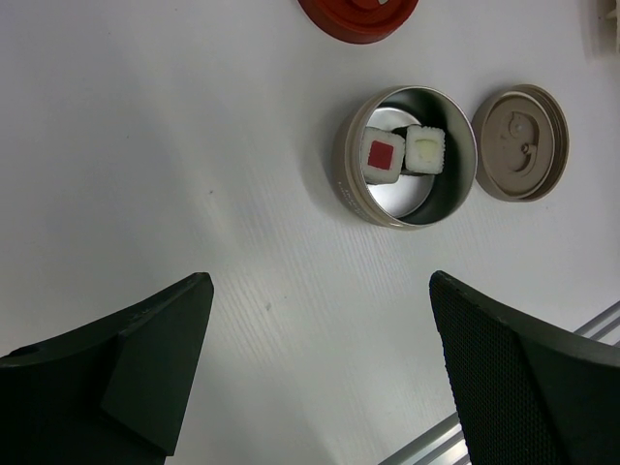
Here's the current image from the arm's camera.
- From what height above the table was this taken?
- 0.305 meters
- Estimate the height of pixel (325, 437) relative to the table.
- 0.000 meters
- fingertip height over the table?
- 0.167 meters
